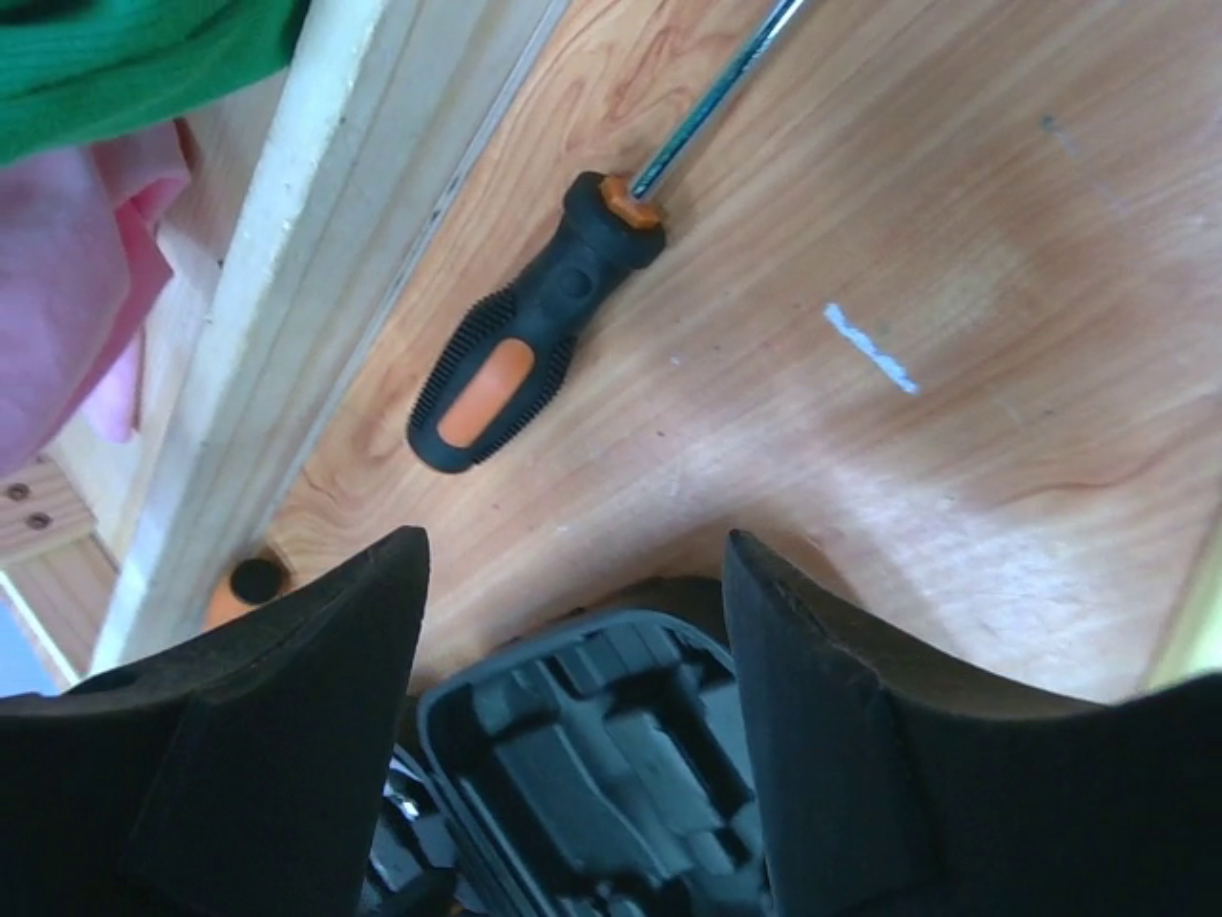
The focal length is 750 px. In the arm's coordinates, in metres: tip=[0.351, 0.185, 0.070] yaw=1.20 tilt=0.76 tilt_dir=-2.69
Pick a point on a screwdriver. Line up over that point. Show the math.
Screwdriver: at (506, 358)
Spot straight below the gripper: (704, 463)
Offset right in the picture ≈ -0.040 m
Offset up in the picture ≈ 0.027 m
Picture right, in the arm's axes = (cos(yaw), sin(yaw)) = (cos(1.20), sin(1.20)) = (0.362, 0.932)
Picture up, in the arm's axes = (-sin(yaw), cos(yaw)) = (-0.932, 0.362)
Move = offset right · picture right + offset up · picture up = -0.040 · (0.362, 0.932) + 0.027 · (-0.932, 0.362) = (-0.040, -0.028) m
Target = tip + move = (0.351, 0.185) + (-0.040, -0.028) = (0.311, 0.157) m
Distance to move = √((-0.040)² + (-0.028)²) = 0.049 m
Lined up already (within 0.02 m)? 0.049 ≥ 0.02, so no
